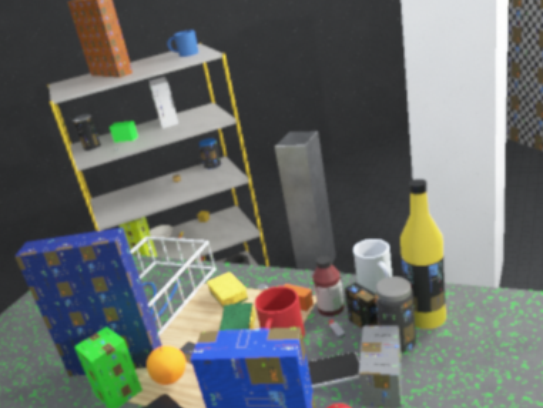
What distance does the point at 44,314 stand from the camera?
1.107 metres

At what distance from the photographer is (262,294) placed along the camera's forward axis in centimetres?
117.9

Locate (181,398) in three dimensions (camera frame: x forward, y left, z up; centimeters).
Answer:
(106.7, 17.2, -37.2)

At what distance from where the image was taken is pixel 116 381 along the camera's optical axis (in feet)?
3.462

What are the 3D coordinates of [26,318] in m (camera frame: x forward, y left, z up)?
(1.415, 0.626, -0.295)

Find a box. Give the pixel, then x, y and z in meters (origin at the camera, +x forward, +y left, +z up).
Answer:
(109, 368), at (1.038, 0.303, -0.308)

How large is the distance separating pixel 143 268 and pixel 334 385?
0.670 meters

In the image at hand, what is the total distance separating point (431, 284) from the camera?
3.576ft

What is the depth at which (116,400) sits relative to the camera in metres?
1.064

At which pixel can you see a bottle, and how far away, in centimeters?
(328, 288), 118.9 centimeters

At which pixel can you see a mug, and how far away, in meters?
(278,303), 1.202 meters

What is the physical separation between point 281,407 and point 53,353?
0.666 m

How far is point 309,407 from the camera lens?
86.6 centimetres

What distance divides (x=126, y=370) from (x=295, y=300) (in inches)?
14.28

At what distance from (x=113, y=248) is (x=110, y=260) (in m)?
0.026

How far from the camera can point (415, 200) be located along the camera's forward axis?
3.417 ft

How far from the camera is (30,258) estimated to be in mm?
1050
